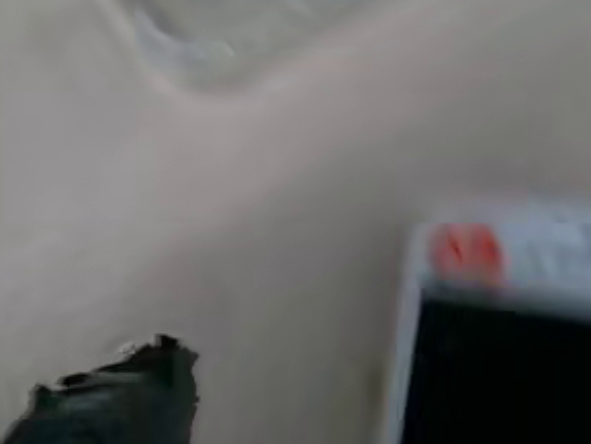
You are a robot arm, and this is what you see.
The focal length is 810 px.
Kindly provide the distance between point column 358, row 160 and point column 43, row 43. In centimeters, please.
Answer: about 6.4 cm
Depth estimate for point column 383, row 248, please. In centimeters, please.
Answer: about 13.0 cm
what depth is point column 58, row 215 at
In centimeters, please.
Answer: about 14.2 cm
the depth at point column 561, row 264 (centimeters)?
Answer: about 12.2 cm
Between point column 43, row 43 and point column 530, row 215, which is nearer the lens?
Answer: point column 530, row 215
Depth reading at point column 358, row 160 (centimeters)?
Answer: about 13.9 cm
what is distance of point column 407, row 64 to the camera
In centimeters, please.
Answer: about 14.6 cm
